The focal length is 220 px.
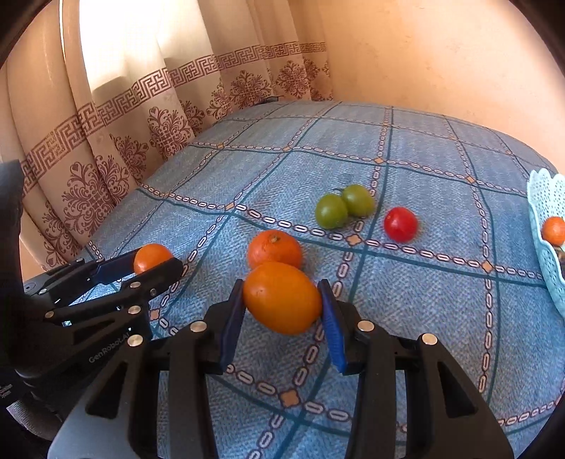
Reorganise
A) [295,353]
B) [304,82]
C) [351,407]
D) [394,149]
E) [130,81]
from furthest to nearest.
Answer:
[304,82], [130,81], [394,149], [295,353], [351,407]

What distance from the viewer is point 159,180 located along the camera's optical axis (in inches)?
12.14

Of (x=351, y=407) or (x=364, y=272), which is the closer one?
(x=351, y=407)

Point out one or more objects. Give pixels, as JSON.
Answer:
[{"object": "orange fruit", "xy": [554, 231]}]

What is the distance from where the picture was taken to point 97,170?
0.815 ft

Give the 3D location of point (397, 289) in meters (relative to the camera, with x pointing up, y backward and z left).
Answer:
(-0.041, -0.135, -0.084)

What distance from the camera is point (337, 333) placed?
77 mm

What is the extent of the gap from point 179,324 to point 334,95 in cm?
117.3

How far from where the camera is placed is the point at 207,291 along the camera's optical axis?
6.36 inches

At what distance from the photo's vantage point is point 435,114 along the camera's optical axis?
33.6cm

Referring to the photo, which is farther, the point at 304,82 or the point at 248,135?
the point at 304,82

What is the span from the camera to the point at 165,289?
0.130 metres

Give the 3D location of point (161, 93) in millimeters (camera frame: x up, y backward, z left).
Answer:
(268, -310, 230)

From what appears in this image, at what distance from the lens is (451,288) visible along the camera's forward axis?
120 mm

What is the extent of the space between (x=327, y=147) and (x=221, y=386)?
0.949 feet

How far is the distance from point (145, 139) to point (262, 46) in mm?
445

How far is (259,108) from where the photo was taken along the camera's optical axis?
1.545 feet

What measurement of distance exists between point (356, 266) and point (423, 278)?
0.055 metres
